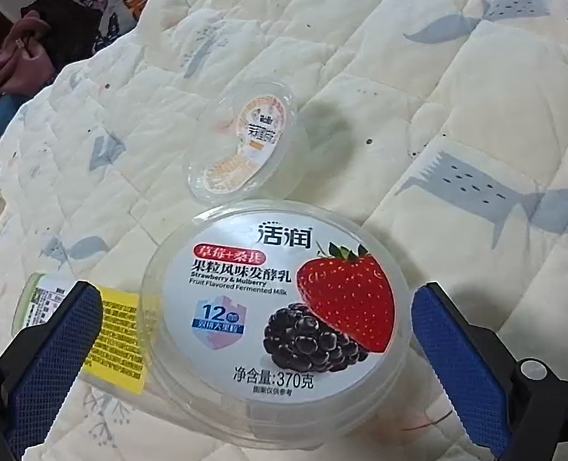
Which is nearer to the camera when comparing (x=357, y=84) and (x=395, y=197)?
(x=395, y=197)

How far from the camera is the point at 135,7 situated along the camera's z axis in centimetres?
121.7

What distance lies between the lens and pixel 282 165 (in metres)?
0.182

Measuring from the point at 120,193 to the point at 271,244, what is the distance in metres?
0.176

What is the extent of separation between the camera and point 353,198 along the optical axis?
0.171 m

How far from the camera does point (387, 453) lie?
0.122 meters

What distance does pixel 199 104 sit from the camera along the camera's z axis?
259 millimetres

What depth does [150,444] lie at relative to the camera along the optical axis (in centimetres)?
16.7

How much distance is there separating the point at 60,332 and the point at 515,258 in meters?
0.147

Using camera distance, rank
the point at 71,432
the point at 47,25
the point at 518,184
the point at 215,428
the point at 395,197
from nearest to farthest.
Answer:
the point at 215,428
the point at 518,184
the point at 395,197
the point at 71,432
the point at 47,25

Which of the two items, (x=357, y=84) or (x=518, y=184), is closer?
(x=518, y=184)

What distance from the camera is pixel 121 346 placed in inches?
5.05

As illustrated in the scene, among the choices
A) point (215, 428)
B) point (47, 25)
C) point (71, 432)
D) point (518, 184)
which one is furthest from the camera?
point (47, 25)

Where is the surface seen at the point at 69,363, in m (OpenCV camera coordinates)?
(-0.055, 0.037, 0.088)

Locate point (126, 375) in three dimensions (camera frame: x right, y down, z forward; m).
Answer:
(-0.053, 0.052, 0.122)

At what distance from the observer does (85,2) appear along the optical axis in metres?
1.298

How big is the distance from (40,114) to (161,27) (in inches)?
9.90

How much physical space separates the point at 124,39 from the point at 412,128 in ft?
1.260

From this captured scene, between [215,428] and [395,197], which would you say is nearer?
[215,428]

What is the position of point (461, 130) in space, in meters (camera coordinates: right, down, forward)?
(0.079, -0.041, 0.156)

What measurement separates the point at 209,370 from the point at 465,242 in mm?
102

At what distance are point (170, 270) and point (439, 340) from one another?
84 mm

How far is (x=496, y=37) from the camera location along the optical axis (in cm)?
16.1
